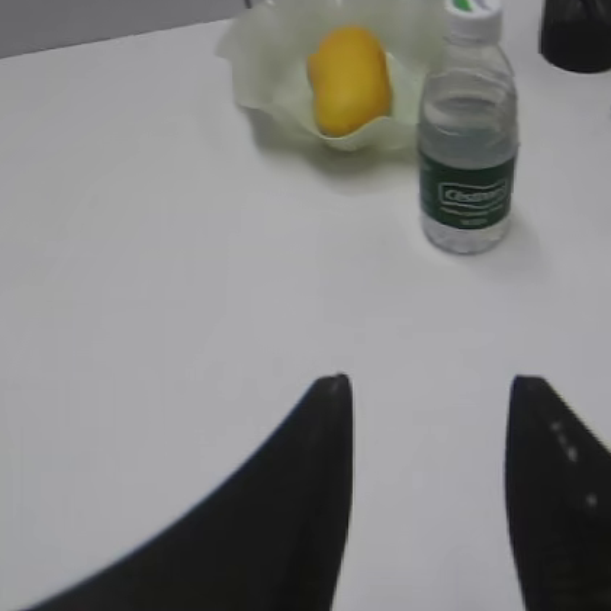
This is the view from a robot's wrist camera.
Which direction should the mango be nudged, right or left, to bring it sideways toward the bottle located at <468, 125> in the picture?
right

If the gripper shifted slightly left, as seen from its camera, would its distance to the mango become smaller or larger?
smaller

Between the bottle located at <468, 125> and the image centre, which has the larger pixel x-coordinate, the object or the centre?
the object

